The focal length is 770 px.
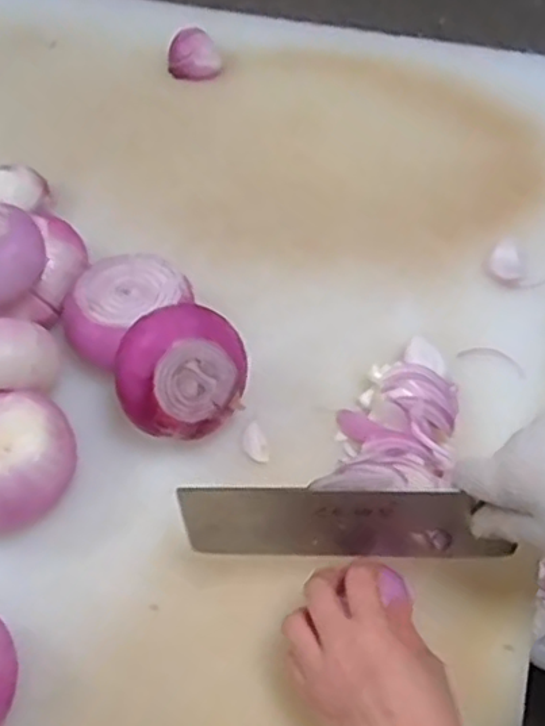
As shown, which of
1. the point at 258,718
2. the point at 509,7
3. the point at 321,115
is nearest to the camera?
the point at 258,718

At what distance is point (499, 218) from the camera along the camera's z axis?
647 millimetres

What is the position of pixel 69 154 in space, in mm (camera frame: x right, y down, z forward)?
(-187, -192, 719)

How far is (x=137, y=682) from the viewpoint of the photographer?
49.1 centimetres

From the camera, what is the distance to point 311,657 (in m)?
0.43

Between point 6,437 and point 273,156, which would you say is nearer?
point 6,437

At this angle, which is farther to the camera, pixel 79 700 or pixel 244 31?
pixel 244 31

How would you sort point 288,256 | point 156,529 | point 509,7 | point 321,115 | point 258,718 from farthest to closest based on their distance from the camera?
point 509,7
point 321,115
point 288,256
point 156,529
point 258,718

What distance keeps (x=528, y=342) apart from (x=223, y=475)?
257mm

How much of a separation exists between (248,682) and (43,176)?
1.556 feet

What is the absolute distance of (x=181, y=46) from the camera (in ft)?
2.51

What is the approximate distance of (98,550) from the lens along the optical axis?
1.736 feet

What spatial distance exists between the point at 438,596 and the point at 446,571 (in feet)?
0.06

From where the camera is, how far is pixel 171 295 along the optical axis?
0.58m

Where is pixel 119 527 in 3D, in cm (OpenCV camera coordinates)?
(-10.6, 11.5, 53.5)

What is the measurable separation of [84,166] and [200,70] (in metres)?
0.15

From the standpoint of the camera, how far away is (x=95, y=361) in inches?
23.26

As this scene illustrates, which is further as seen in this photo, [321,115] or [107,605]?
[321,115]

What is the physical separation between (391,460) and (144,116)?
1.408 ft

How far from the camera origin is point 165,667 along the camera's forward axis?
494mm

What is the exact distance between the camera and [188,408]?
0.53 meters

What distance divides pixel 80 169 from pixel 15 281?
0.637 ft

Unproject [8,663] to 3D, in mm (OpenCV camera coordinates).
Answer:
(-162, 184, 472)
